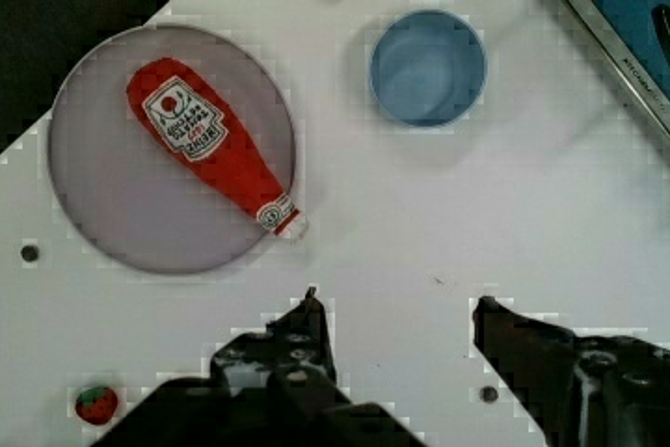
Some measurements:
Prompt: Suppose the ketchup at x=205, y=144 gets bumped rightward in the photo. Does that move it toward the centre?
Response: yes

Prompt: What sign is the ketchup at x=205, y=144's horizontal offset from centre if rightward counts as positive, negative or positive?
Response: negative

